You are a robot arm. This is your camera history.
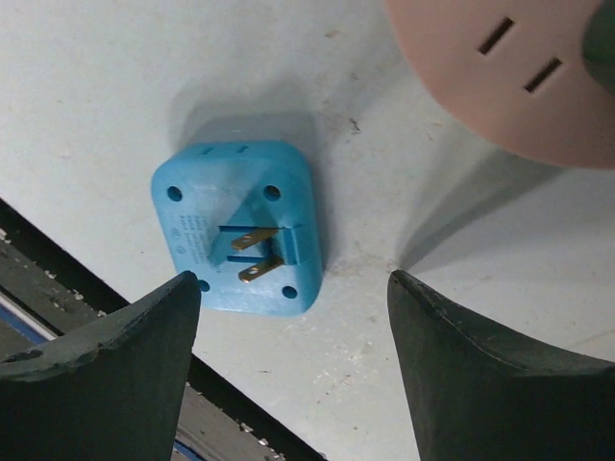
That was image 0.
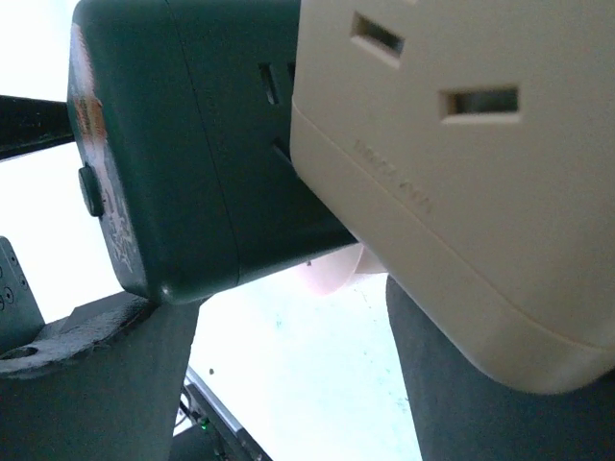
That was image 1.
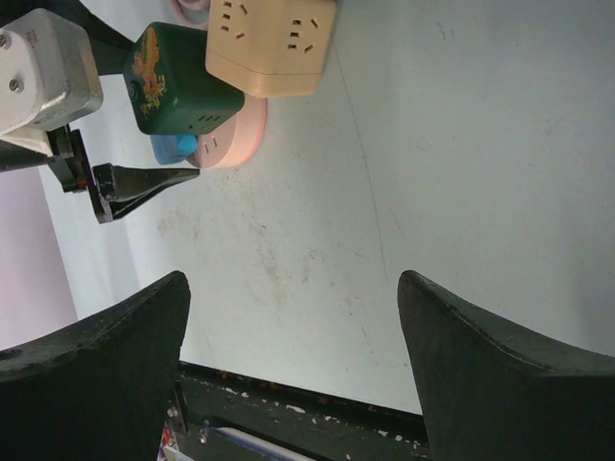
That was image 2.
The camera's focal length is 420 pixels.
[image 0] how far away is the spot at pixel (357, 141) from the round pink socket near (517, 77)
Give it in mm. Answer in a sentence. The actual distance between the round pink socket near (517, 77) and the spot at pixel (357, 141) is close to 54 mm.
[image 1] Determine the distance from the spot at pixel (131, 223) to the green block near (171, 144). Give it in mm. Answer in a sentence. Measured point to point, the spot at pixel (131, 223) and the green block near (171, 144) are 17 mm apart.
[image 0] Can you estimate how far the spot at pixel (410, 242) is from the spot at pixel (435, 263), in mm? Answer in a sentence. The Euclidean distance from the spot at pixel (435, 263) to the spot at pixel (410, 242) measures 12 mm.
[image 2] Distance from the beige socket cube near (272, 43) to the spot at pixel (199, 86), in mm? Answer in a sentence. Between the spot at pixel (199, 86) and the beige socket cube near (272, 43), the distance is 60 mm.
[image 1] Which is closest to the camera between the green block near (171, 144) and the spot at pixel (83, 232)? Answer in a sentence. The green block near (171, 144) and the spot at pixel (83, 232) differ in depth, and the closer of them is the green block near (171, 144).
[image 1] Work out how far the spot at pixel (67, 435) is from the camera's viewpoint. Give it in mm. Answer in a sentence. From where the picture was taken, the spot at pixel (67, 435) is about 66 mm away.
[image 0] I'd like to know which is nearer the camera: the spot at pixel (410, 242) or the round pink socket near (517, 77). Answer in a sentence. When the spot at pixel (410, 242) and the round pink socket near (517, 77) are compared by distance to the camera, the closer is the round pink socket near (517, 77).
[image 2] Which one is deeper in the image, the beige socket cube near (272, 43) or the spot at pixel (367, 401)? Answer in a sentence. Of the spot at pixel (367, 401) and the beige socket cube near (272, 43), the more remote from the camera is the spot at pixel (367, 401).
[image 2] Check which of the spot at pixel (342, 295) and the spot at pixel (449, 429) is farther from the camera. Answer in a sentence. Depth comparison of the spot at pixel (342, 295) and the spot at pixel (449, 429): the farther is the spot at pixel (342, 295).
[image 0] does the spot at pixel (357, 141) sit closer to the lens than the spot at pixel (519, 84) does No.
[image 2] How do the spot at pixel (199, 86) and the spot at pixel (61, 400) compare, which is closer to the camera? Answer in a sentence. Between the spot at pixel (199, 86) and the spot at pixel (61, 400), the one that comes first in depth is the spot at pixel (61, 400).
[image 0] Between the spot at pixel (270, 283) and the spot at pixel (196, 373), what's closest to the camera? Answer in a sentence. In the depth comparison of the spot at pixel (270, 283) and the spot at pixel (196, 373), the closer one is the spot at pixel (270, 283).
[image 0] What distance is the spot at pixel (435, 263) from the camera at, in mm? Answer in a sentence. The z-distance from the camera to the spot at pixel (435, 263) is 148 mm.
